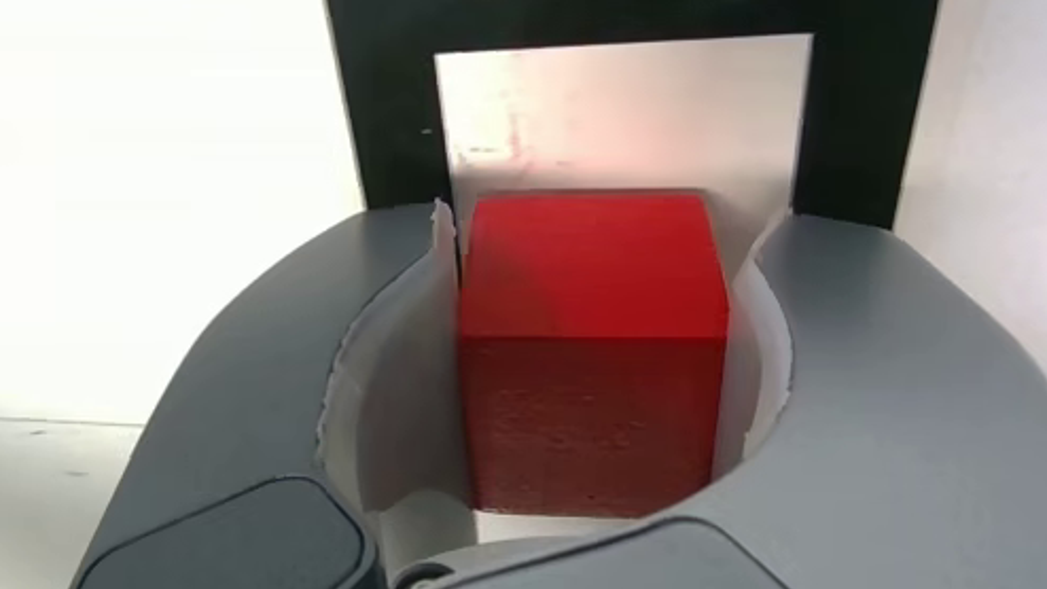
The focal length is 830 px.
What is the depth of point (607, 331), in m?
0.120
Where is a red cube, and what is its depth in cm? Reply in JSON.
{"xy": [592, 308], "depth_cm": 12.5}
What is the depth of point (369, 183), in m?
0.160
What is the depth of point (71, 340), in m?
0.198
